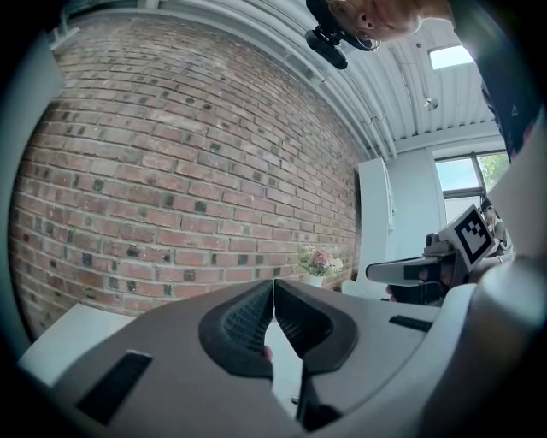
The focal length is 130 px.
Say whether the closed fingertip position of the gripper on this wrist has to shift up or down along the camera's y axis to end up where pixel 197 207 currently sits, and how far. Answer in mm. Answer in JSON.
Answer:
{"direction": "up", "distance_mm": 89}

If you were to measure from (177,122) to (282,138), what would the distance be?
52.9 cm

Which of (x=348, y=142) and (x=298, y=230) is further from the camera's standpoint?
(x=348, y=142)

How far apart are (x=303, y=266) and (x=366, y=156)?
2336 mm

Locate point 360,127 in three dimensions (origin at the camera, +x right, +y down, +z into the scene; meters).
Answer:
(1.159, -1.219, 1.338)

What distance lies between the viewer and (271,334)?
14.39 inches

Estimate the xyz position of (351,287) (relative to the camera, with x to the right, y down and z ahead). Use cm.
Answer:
(64.5, 57.6, 90.6)

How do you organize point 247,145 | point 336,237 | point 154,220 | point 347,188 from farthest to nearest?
point 347,188, point 336,237, point 247,145, point 154,220

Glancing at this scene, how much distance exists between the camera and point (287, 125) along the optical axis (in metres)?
0.705

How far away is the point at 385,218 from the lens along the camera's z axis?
0.986 metres

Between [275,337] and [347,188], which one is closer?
[275,337]

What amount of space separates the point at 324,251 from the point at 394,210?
1.842m

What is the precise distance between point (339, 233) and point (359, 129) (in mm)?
1611

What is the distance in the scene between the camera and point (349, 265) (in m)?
1.123

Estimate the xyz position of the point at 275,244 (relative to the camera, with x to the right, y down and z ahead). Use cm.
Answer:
(0.8, 12.6, 60.7)

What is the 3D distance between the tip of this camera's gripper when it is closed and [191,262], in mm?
418

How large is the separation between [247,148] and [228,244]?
1.383ft

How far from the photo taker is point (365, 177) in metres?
1.193

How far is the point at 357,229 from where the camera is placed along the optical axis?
1278mm

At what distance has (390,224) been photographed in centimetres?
99.9

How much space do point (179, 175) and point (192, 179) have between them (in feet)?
0.161

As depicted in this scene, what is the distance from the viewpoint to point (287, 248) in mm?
650

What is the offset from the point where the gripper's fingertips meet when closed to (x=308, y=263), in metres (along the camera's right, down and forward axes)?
(0.129, 0.127, 0.369)

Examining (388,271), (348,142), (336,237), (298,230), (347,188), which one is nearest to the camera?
(388,271)

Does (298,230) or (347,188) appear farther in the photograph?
(347,188)

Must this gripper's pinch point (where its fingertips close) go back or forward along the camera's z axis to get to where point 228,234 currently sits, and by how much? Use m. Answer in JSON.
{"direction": "forward", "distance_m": 0.366}

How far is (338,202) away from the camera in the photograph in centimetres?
101.1
